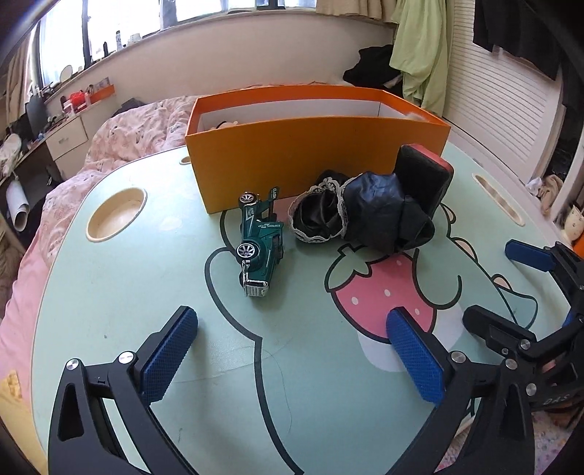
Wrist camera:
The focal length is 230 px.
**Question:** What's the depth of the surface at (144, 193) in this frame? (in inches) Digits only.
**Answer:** 7.3

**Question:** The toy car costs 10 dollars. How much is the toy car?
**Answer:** 10 dollars

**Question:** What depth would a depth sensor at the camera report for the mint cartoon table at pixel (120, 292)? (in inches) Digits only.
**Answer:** 4.6

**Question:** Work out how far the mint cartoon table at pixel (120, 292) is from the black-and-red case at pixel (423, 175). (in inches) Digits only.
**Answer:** 8.2

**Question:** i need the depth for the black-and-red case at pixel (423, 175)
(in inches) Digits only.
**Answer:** 4.5

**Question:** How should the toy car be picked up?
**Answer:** Grip it gently across its narrow sides, keeping clear of the wheels.

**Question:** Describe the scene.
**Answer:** A pale green table with cartoon line drawings holds an orange box, a small green toy car, a dark bundled pouch and a black-and-red item. Black gripper fingers with blue pads reach in from the edges. Behind the table are pink fabric, windows and hanging cloths.

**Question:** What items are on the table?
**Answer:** Orange box, green toy car, dark pouch, black-and-red item

